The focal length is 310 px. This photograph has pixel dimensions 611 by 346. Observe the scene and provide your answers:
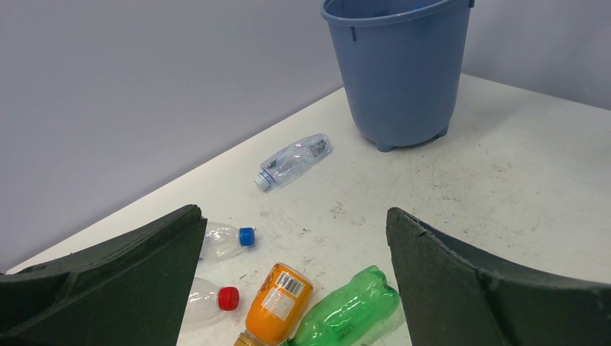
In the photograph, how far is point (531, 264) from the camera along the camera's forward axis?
405mm

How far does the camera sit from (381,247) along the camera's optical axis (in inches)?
18.74

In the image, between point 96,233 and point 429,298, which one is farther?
point 96,233

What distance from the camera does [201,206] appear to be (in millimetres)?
642

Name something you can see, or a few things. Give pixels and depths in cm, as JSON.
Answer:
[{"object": "orange bottle", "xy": [277, 303], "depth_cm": 38.4}, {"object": "green bottle", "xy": [346, 311], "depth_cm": 37.1}]

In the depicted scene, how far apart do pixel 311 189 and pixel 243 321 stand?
264 millimetres

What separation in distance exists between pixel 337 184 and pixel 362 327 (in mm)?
281

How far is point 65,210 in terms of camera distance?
0.645 meters

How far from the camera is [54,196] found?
621mm

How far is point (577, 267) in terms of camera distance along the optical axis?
389 millimetres

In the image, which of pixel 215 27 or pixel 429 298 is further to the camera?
pixel 215 27

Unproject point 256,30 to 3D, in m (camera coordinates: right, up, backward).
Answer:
(-0.104, 0.323, -0.685)

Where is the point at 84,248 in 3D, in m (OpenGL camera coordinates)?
(-0.447, -0.146, -0.630)

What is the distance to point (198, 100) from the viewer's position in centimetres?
68.8

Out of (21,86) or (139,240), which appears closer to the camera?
(139,240)

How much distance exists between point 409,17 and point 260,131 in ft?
1.553

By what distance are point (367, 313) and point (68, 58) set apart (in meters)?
0.629

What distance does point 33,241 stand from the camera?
2.096ft
